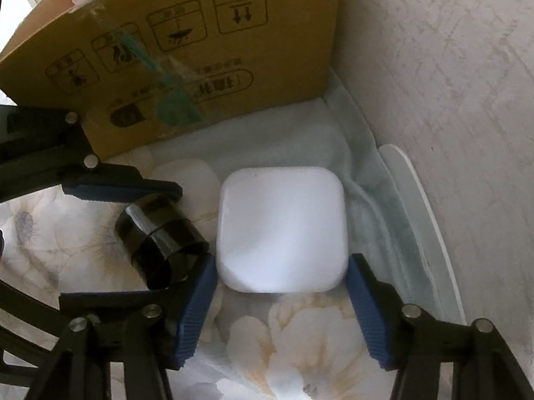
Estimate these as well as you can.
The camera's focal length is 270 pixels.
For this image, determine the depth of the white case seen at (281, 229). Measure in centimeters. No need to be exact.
12 cm.
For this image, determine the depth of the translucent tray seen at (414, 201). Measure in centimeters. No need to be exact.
11 cm.
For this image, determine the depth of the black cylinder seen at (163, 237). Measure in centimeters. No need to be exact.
10 cm.
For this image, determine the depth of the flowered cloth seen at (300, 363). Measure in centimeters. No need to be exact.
11 cm.
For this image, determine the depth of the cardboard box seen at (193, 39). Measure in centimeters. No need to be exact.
10 cm.
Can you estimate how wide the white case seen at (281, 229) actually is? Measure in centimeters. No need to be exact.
6 cm.
